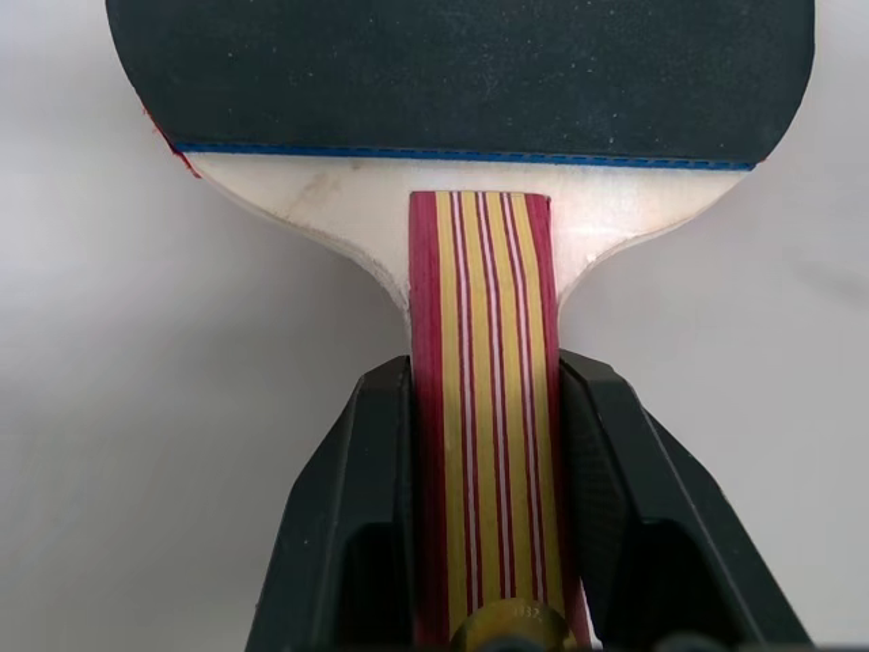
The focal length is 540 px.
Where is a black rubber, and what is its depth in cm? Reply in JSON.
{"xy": [693, 80], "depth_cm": 10.2}
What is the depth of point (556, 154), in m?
0.099
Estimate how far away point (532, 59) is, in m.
0.099
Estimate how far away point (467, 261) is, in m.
0.088
